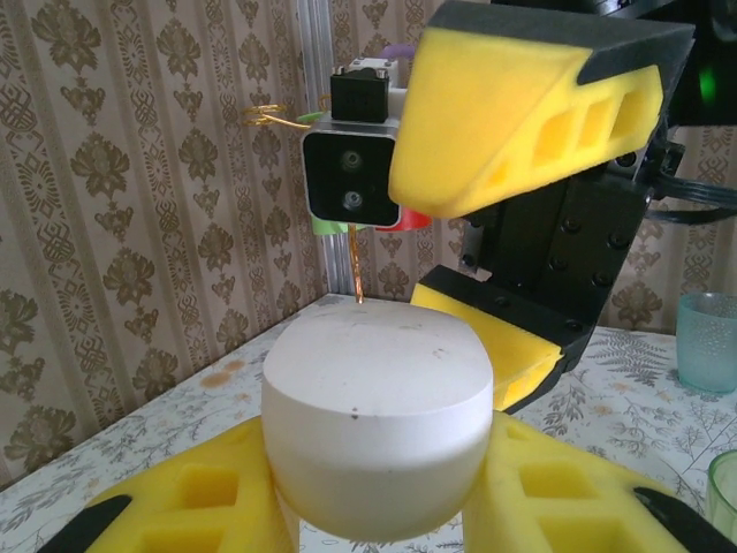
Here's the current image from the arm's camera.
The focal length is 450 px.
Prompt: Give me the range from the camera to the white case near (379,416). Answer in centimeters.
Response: Approximately 5.9 centimeters.

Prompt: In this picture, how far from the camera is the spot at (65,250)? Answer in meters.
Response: The camera is 0.486 meters from the spot at (65,250).

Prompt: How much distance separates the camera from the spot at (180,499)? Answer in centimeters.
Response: 6.4 centimeters, roughly.

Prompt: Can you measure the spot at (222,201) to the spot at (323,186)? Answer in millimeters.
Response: Somewhere around 531 millimeters.

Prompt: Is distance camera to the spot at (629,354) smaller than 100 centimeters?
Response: Yes.

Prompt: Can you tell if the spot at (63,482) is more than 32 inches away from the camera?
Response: No.

